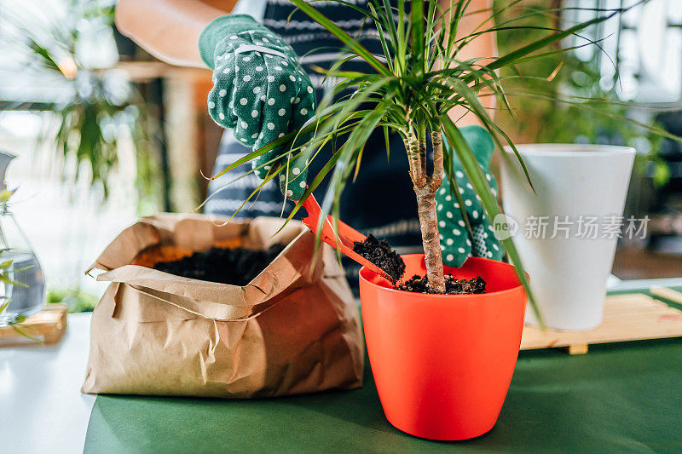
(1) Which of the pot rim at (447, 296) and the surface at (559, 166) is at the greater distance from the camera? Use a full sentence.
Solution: Of the pot rim at (447, 296) and the surface at (559, 166), the more remote from the camera is the surface at (559, 166).
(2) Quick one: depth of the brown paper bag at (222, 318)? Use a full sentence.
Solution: The estimated depth of the brown paper bag at (222, 318) from the camera is 0.671 meters.
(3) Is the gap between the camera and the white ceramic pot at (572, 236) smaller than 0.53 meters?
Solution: no
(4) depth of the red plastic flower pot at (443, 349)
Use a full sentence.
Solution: The z-distance from the camera to the red plastic flower pot at (443, 349) is 0.595 meters.
